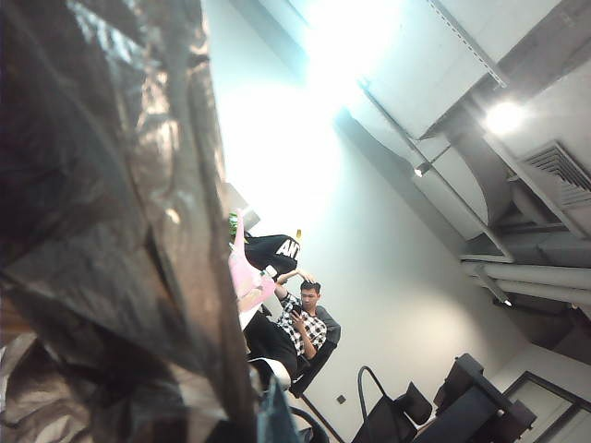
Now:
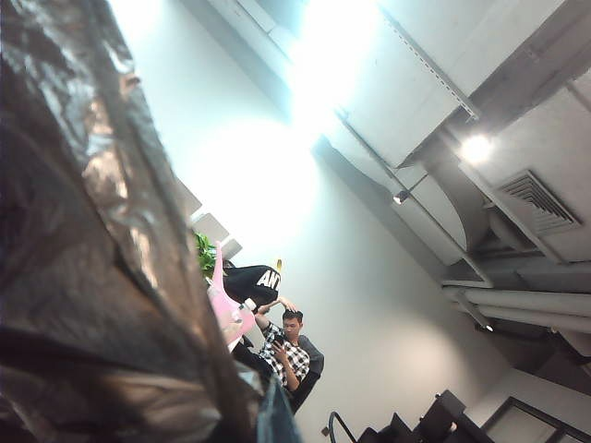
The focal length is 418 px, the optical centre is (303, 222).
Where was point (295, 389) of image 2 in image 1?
[312, 358]
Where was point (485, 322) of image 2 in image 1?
[504, 297]
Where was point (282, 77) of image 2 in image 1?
[302, 44]
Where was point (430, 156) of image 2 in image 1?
[453, 127]
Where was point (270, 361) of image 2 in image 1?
[288, 330]
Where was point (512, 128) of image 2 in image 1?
[542, 97]
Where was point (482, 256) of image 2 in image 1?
[503, 230]
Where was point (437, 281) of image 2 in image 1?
[456, 255]
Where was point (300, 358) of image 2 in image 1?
[317, 328]
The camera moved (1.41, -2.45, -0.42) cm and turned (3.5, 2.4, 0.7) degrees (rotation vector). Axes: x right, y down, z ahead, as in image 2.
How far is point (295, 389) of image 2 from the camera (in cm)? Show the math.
In image 1: (312, 358)
Lens distortion: small
Corrected for the turn = (312, 358) rotated by (-3.5, -2.4, -0.7) degrees = (296, 387)
Parallax in y = 387 - 389 = -2 px, too small to triangulate
Depth by eye ~ 363.3 cm
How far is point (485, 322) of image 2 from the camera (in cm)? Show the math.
In image 1: (504, 297)
Lens distortion: small
Corrected for the turn = (504, 297) rotated by (-3.5, -2.4, -0.7) degrees = (486, 320)
Parallax in y = 320 - 322 = -2 px, too small to triangulate
Depth by eye ~ 520.5 cm
